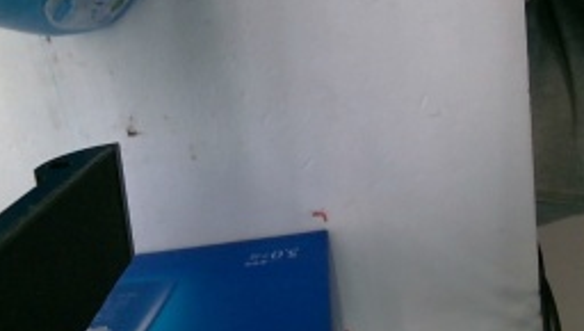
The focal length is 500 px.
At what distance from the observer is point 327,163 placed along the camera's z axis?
0.33 m

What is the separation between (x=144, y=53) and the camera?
311 millimetres

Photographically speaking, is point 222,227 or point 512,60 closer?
point 512,60

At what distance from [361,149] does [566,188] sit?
221 mm

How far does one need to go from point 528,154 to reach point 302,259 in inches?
6.41

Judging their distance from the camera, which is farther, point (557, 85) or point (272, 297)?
point (557, 85)

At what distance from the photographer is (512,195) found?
32.6 cm

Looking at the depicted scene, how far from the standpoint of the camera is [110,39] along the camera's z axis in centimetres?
31.0

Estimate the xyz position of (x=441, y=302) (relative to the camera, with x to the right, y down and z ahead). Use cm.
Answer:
(10.8, 9.9, 35.4)

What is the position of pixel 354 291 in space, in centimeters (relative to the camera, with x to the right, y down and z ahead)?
(4.5, 9.0, 35.5)

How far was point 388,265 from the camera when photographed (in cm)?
34.7

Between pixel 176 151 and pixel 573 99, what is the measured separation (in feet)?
1.09

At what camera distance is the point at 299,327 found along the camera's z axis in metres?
0.24

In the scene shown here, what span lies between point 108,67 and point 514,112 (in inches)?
10.22

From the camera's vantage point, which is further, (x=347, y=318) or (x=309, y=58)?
(x=347, y=318)

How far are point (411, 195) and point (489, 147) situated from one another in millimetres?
60

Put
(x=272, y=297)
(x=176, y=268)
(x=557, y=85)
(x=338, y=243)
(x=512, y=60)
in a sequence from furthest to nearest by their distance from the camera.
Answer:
(x=557, y=85) → (x=338, y=243) → (x=176, y=268) → (x=512, y=60) → (x=272, y=297)

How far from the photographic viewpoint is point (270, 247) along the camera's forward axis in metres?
0.33

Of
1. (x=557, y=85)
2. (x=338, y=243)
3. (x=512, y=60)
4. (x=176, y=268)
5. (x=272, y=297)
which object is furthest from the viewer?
(x=557, y=85)

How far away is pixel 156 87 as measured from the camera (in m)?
0.32

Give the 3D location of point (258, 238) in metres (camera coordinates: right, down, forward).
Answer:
(-0.022, 0.050, 0.343)

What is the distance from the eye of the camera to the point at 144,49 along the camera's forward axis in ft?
1.02

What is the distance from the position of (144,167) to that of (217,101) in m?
0.07
